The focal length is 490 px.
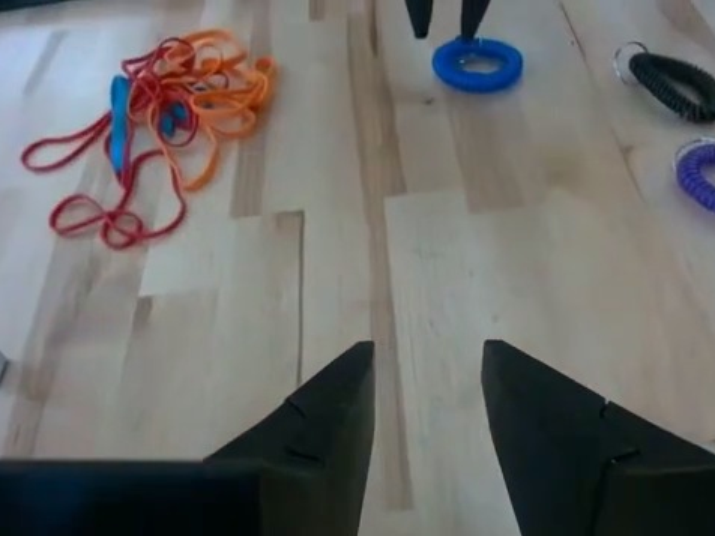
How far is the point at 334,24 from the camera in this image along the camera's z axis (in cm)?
36.4

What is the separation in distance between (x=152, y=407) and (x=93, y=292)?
3.16 inches

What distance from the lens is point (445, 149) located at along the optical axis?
277 mm

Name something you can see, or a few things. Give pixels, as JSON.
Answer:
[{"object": "blue coil ring", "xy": [475, 65]}]

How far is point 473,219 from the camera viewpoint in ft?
0.810

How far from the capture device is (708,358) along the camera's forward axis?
7.45 inches

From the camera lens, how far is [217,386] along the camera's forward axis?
221 millimetres

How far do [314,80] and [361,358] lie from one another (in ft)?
0.910

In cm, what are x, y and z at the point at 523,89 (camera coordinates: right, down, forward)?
(10.2, -11.0, 29.3)

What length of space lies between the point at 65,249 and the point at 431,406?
0.731 ft

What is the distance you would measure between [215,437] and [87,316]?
0.334 ft

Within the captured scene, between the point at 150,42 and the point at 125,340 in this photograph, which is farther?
the point at 150,42

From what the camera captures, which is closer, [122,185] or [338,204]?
[338,204]

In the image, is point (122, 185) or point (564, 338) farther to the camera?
point (122, 185)

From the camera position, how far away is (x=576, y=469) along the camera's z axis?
6.3 cm

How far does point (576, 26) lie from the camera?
31.8 cm

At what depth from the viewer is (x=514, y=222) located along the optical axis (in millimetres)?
242

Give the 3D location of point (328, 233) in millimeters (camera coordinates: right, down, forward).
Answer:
(-15, -18, 258)
